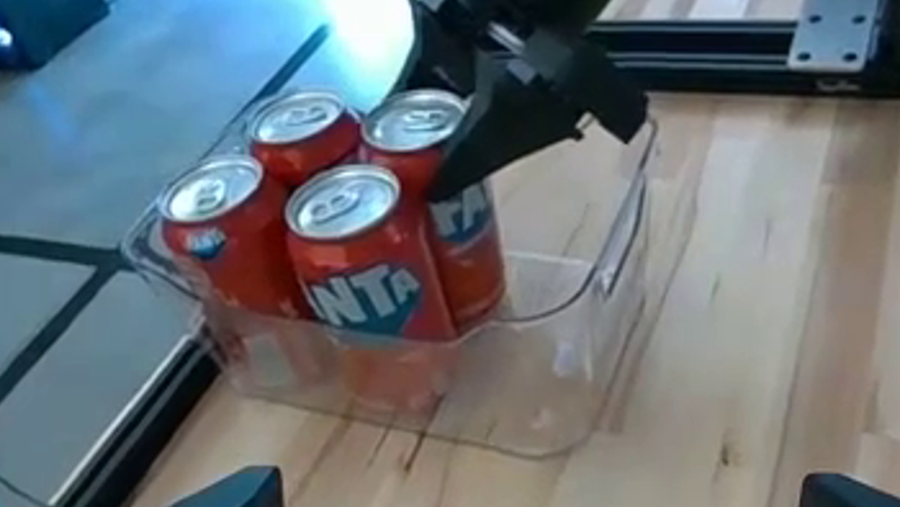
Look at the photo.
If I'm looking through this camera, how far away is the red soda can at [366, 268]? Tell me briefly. The distance from the camera to the red soda can at [366, 268] is 37.8 centimetres.
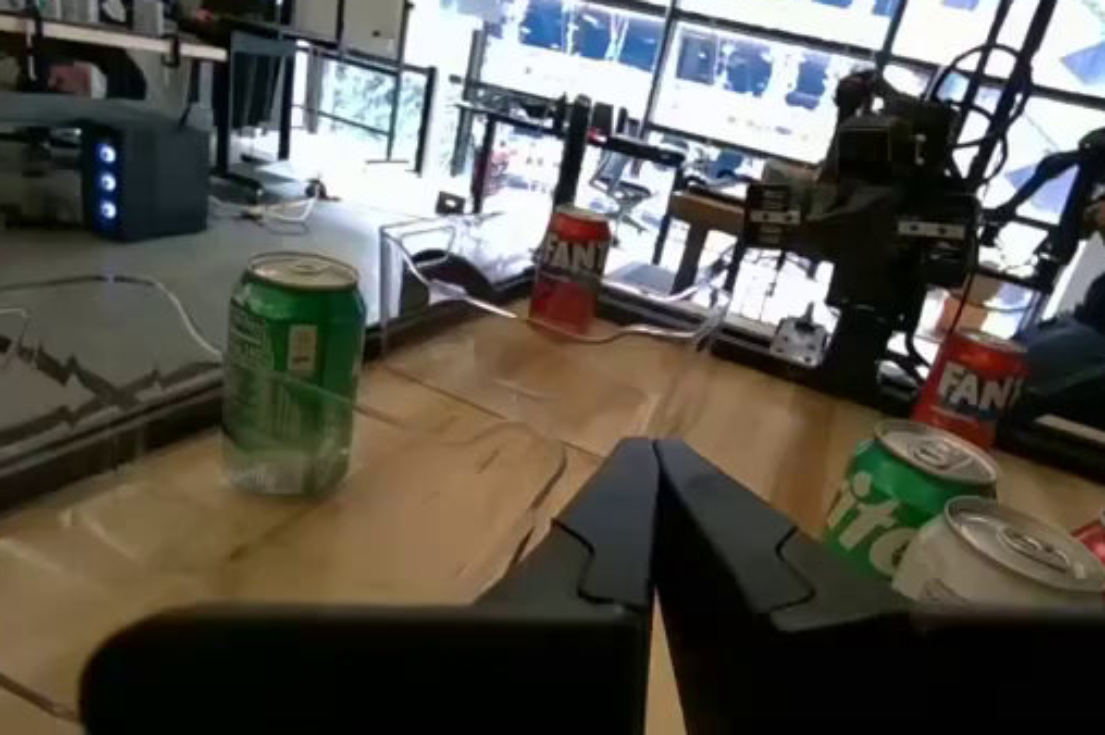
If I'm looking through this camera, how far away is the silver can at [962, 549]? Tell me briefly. The distance from the camera to the silver can at [962, 549] is 27.0 centimetres.
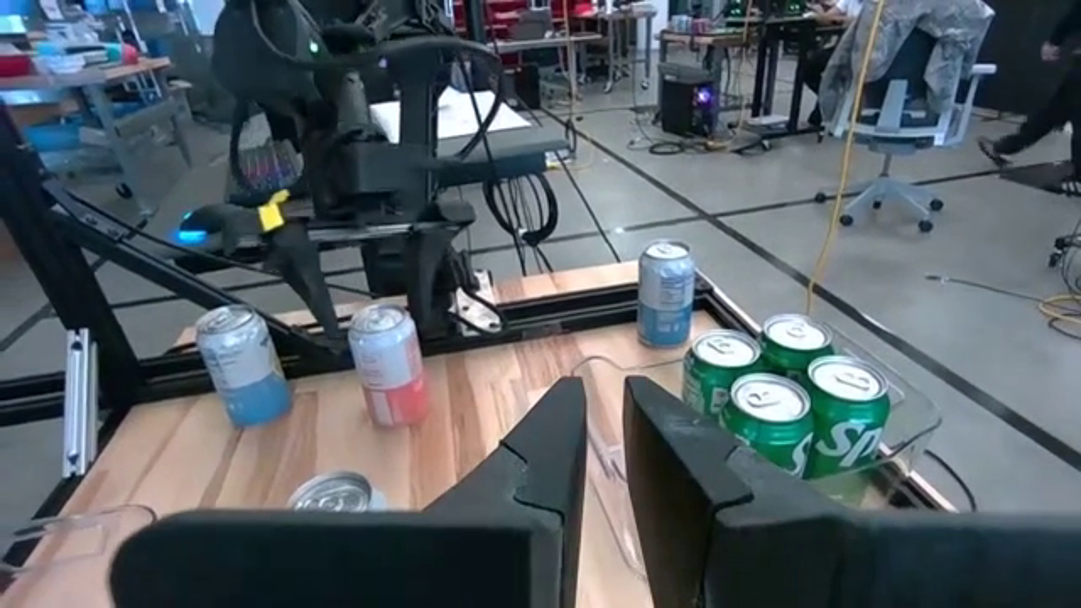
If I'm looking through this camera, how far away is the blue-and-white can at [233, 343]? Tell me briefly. The distance from the camera to the blue-and-white can at [233, 343] is 53.9 centimetres.
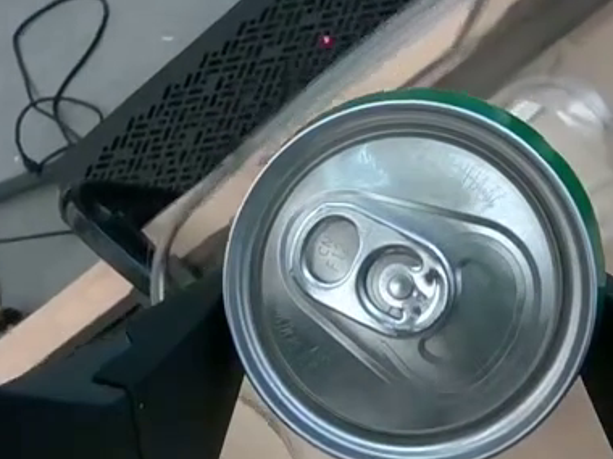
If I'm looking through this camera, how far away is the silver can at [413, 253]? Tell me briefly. The distance from the camera to the silver can at [413, 253] is 7.7 centimetres.
